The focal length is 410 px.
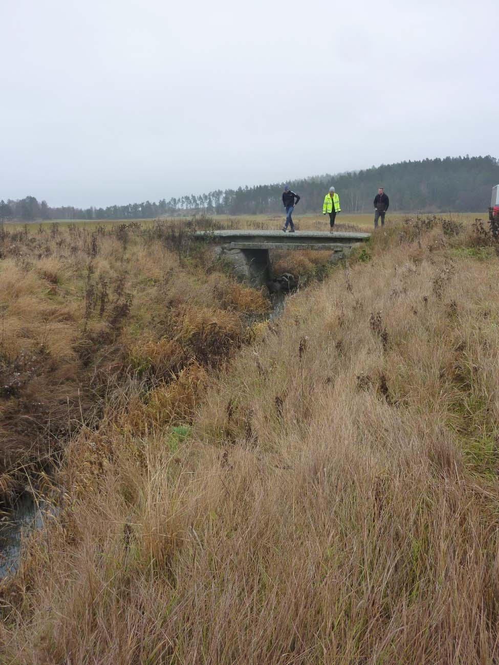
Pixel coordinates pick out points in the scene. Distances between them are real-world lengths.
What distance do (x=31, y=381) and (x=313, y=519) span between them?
4.57 meters

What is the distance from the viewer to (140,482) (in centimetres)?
301

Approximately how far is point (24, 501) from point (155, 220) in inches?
809

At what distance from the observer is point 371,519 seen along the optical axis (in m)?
1.96

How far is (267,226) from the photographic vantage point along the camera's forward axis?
27.5m

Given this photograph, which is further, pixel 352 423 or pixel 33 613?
pixel 352 423

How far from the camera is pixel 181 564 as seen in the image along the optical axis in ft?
6.08

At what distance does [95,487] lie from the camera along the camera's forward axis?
326 centimetres

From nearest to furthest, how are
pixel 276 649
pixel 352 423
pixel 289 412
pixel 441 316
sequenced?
pixel 276 649
pixel 352 423
pixel 289 412
pixel 441 316

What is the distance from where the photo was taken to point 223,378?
221 inches

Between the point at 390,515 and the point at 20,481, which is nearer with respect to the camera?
the point at 390,515

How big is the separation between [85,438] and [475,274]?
21.1 feet

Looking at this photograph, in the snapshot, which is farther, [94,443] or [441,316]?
[441,316]

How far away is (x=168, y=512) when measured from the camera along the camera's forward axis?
2.20 m

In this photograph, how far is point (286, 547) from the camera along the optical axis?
1822mm

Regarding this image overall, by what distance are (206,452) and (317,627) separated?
1.83 m

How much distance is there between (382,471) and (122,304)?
25.9 ft

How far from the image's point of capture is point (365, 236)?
49.2 feet

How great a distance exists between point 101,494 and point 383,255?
11.6m

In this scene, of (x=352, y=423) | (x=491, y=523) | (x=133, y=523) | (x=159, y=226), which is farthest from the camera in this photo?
(x=159, y=226)

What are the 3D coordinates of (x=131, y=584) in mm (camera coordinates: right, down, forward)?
(-514, 1095, 1802)

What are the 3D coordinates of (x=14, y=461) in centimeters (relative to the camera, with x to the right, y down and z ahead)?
(-257, 140, 452)

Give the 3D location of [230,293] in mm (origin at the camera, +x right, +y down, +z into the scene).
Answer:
(-608, -1209, 12969)
